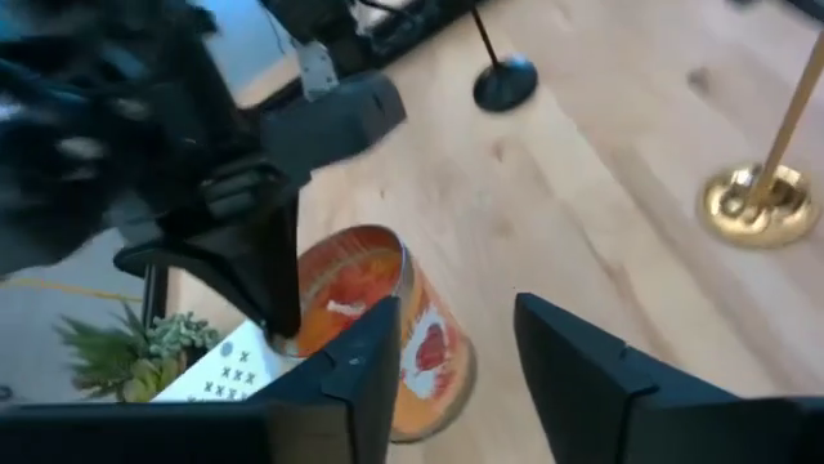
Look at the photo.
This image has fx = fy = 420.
Q: Could you estimate how far the black stemmed holder @ (505, 88) is from the fingertips of the gripper in centimeters?
A: I estimate 38.2 centimetres.
Q: Measure the gap from the fingertips to the brass stemmed holder @ (760, 210). In centimeters, please.
A: The fingertips are 28.7 centimetres from the brass stemmed holder @ (760, 210).
